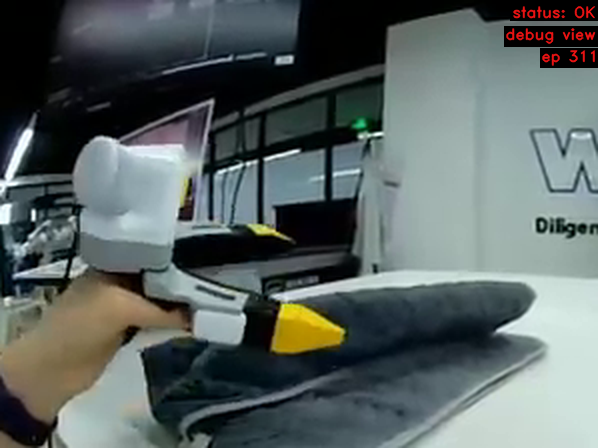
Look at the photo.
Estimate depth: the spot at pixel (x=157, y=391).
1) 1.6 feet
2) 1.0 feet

2

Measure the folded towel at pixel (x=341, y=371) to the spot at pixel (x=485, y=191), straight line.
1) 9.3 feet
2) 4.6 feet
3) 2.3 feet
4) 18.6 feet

1

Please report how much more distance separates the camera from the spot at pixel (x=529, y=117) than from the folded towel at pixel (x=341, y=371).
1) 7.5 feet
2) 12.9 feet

1

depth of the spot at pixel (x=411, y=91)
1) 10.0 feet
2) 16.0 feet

1

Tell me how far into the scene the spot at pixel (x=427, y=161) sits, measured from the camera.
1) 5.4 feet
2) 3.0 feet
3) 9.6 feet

3

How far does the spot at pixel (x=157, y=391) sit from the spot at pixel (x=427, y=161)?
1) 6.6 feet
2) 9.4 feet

2

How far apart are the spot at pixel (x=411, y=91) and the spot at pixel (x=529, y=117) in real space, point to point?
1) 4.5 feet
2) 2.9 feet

2

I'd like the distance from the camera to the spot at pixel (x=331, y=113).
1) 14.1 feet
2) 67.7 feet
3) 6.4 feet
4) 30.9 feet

1

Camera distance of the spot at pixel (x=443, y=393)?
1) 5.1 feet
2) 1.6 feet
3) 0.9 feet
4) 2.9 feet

3

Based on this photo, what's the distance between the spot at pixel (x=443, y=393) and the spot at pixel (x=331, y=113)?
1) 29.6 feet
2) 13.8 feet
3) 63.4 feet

2

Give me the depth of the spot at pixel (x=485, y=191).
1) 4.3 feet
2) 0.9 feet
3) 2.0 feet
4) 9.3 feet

4

